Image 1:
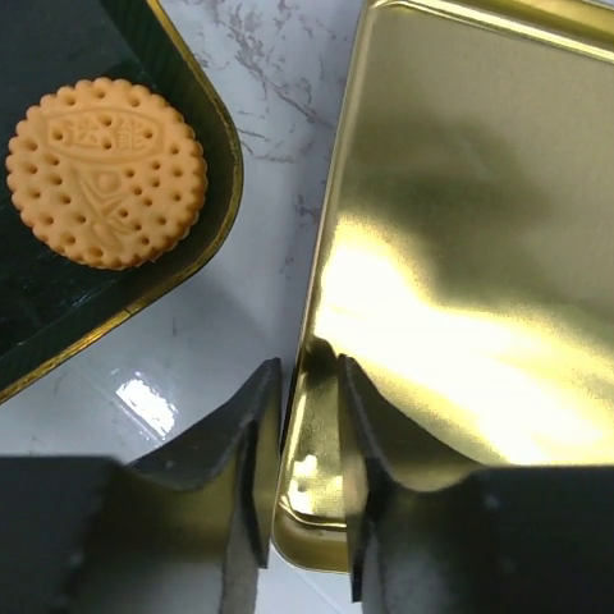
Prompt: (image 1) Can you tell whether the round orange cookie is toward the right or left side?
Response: left

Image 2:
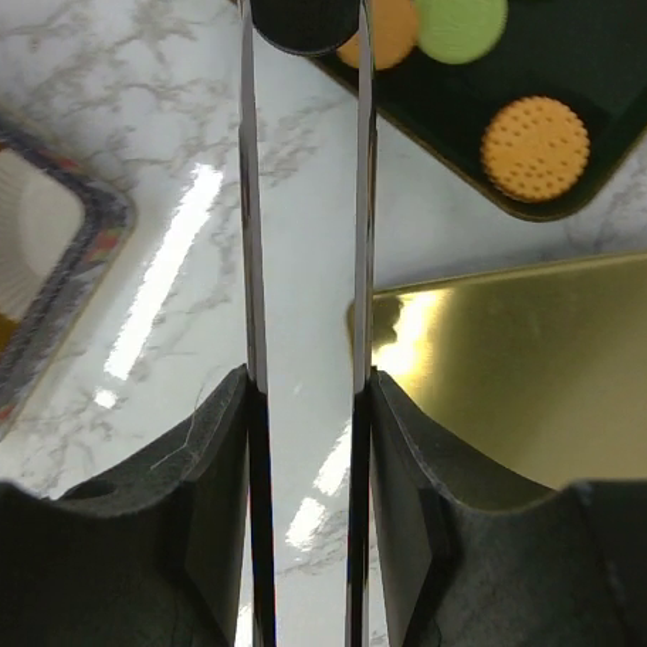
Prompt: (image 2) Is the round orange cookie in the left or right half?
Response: right

